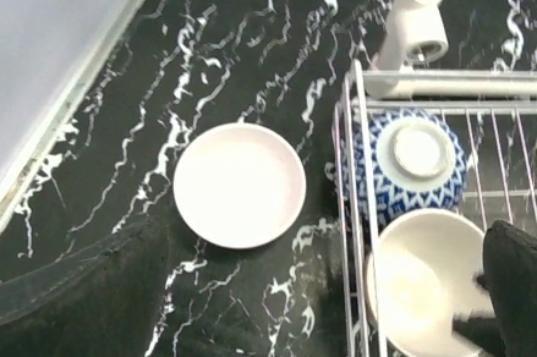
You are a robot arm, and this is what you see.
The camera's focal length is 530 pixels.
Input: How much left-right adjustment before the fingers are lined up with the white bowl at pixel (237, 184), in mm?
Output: 86 mm to the left, more or less.
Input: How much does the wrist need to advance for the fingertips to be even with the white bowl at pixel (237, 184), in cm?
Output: Estimated 22.0 cm.
